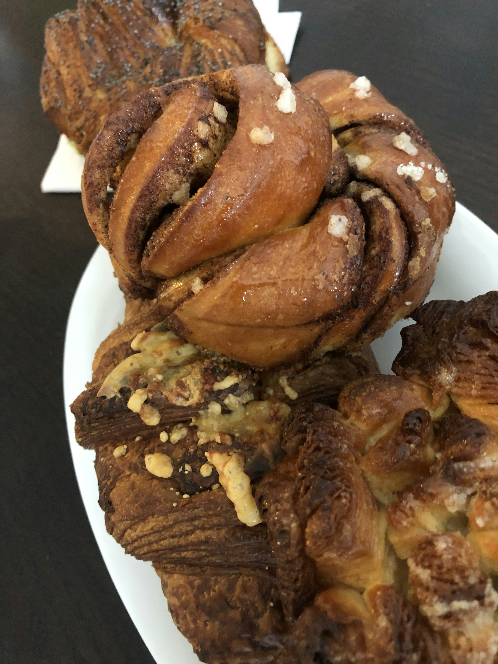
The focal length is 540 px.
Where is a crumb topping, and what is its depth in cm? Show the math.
Pixel: (236, 485)
Edge pixels: (220, 452), (255, 524)
Size in pixels = sqrt((255 - 220)**2 + (524 - 452)**2) = 80 px
Actual size ~ 2.4 cm
Distance from the camera = focal length * actual size / size in pixels = 540 * 2.4 / 80 = 16.2 cm
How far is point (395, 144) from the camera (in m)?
0.17
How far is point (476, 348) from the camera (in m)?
0.16
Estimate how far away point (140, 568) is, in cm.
21.8
